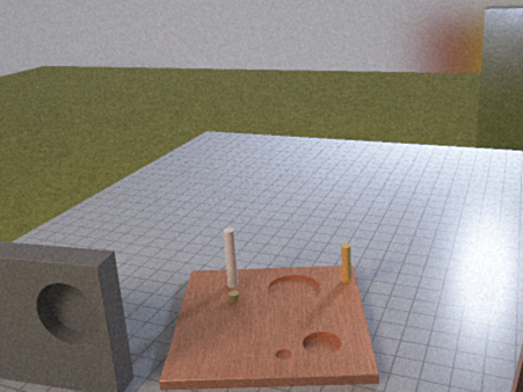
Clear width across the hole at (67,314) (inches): 2 in
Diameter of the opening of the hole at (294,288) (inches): 2 in
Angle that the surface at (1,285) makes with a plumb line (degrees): 0°
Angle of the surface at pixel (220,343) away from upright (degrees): 90°
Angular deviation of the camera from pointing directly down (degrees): 68°
